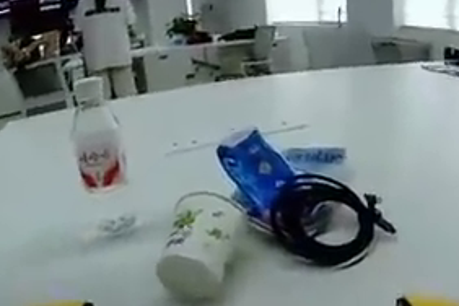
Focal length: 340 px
Nudge the paper cup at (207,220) a little leftward in the picture: are the plastic bottle at (95,127) and the paper cup then further apart or closer together? Return JSON.
=> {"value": "closer together"}
In a Cartesian frame with y pointing up over the image, would subtracting the y of the plastic bottle at (95,127) from the y of the paper cup give a negative or positive number? Return JSON.
=> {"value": "negative"}
Were the photo reflected across its vertical midline, where would the plastic bottle at (95,127) end up, left or right? Return JSON.
=> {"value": "right"}
